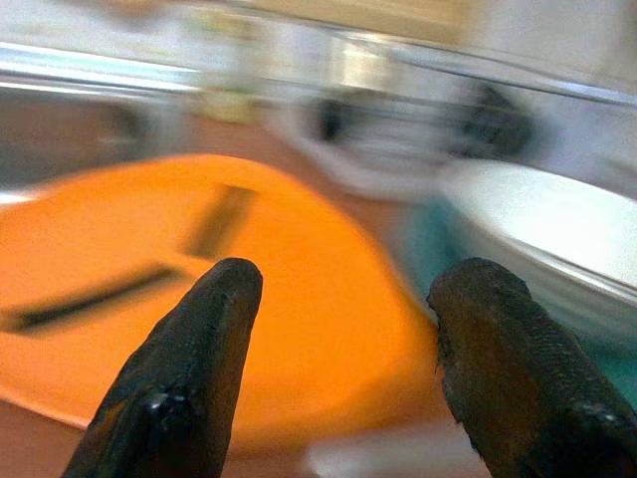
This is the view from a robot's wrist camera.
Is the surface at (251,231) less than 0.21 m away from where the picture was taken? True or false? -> False.
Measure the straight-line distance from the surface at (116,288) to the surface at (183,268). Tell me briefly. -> Around 0.036 m, point to point.
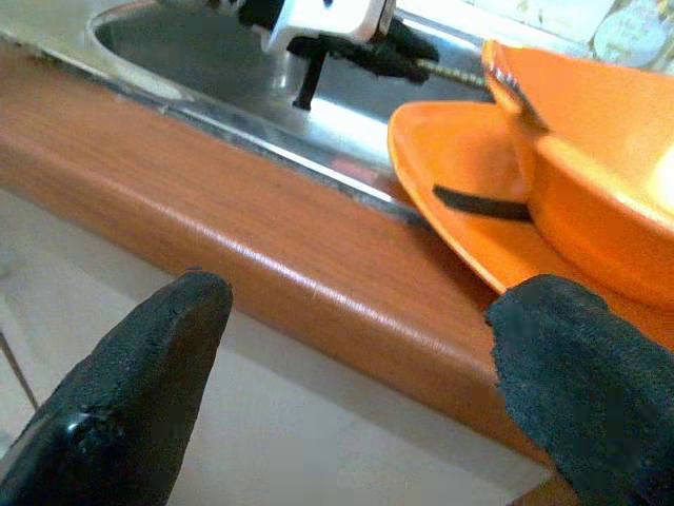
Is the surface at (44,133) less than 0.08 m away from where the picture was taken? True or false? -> False.
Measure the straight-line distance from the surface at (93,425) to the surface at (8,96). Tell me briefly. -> Around 0.226 m, point to point.
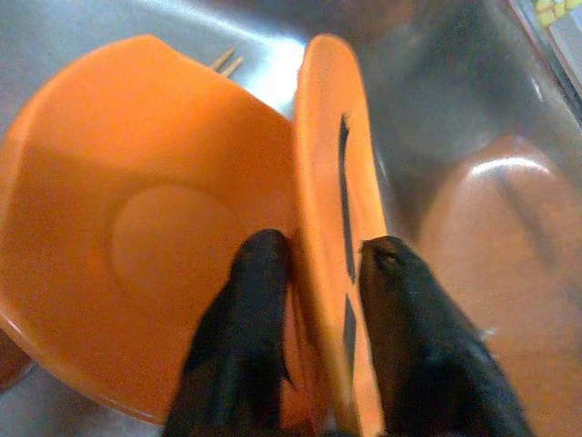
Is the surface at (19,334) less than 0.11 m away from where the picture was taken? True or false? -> True.
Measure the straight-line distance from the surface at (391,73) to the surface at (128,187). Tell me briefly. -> Around 0.235 m, point to point.
